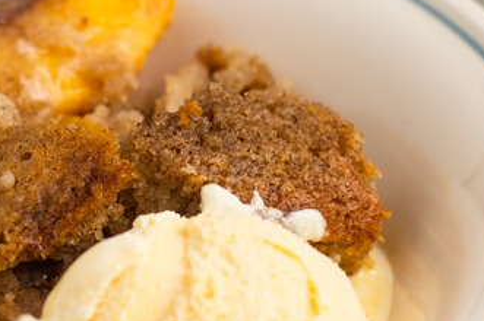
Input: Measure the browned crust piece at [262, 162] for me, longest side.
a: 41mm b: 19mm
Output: a
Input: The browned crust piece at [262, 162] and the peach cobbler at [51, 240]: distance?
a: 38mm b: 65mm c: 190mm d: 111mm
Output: a
